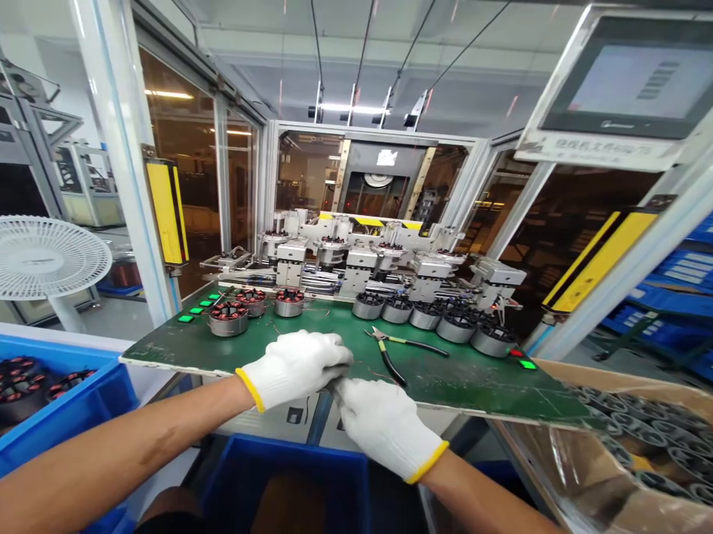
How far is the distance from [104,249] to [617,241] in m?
1.152

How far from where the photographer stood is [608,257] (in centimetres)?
48.7

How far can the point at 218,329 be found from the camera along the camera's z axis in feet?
1.243

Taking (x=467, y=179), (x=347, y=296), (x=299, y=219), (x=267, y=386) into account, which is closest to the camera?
(x=267, y=386)

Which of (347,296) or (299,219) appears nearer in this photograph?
(347,296)

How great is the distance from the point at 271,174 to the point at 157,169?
792mm

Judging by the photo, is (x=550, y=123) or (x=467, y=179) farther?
(x=467, y=179)

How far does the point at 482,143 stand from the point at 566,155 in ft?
2.539

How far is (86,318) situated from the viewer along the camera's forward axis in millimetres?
1530

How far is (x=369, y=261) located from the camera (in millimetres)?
506

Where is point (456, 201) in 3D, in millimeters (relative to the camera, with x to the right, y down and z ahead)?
(434, -390, 1129)

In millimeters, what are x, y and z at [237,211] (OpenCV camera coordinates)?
(-1652, -1020, 2975)

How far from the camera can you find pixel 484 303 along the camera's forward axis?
0.580 meters

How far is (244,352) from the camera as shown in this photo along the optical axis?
1.438ft

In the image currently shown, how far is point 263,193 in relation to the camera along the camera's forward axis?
3.519 ft

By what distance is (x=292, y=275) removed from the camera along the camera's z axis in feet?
1.721

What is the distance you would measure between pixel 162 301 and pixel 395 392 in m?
0.554

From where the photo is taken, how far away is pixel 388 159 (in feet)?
2.202

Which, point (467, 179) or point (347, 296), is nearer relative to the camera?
point (347, 296)

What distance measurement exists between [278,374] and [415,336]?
38.3cm

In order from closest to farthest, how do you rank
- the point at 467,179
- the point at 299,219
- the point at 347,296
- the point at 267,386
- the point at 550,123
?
the point at 267,386 < the point at 550,123 < the point at 347,296 < the point at 299,219 < the point at 467,179

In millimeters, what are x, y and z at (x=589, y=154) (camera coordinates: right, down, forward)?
(343, -224, 411)

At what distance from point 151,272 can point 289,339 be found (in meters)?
0.423
